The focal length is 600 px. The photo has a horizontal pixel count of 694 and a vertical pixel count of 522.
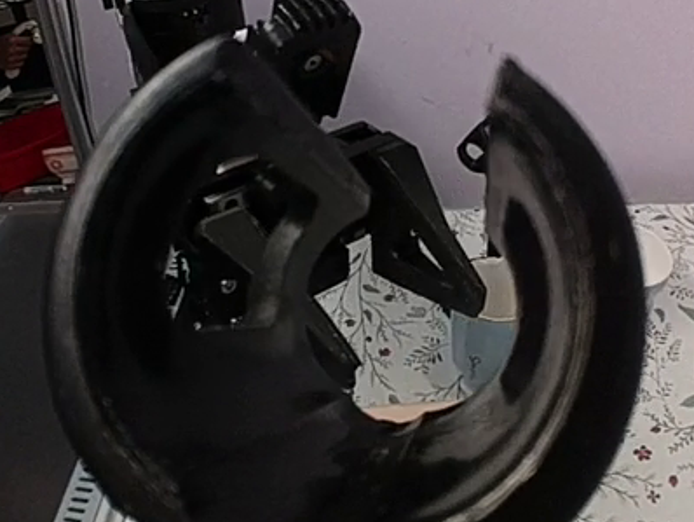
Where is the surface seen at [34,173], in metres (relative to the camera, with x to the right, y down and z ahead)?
(-0.548, -0.146, 0.934)

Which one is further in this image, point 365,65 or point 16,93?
point 16,93

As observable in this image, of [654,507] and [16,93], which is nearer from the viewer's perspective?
[654,507]

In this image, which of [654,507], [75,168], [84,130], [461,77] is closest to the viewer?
[654,507]

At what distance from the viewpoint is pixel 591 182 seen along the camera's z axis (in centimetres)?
4.5

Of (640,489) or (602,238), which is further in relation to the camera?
(640,489)

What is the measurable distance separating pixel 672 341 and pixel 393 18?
508 mm

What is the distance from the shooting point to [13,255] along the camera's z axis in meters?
0.779

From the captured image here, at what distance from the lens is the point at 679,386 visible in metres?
0.524

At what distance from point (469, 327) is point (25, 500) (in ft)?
1.433

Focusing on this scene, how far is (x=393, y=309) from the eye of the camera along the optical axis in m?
0.649

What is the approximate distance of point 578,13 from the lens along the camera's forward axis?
0.676m

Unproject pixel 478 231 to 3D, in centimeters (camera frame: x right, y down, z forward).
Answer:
(16.8, -3.7, 74.9)

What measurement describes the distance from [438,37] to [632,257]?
0.737m

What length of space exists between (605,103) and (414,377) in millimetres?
474

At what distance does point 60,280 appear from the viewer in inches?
2.15

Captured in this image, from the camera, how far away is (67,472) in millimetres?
498

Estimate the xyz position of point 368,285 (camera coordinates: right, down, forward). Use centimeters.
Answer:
(2.5, 2.8, 68.5)

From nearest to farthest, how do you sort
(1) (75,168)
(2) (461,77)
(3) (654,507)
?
(3) (654,507)
(2) (461,77)
(1) (75,168)

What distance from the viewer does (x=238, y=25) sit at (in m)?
0.268

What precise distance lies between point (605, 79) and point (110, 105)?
27.67 inches

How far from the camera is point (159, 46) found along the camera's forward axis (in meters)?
0.257

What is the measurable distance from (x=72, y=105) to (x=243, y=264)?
2.319 feet
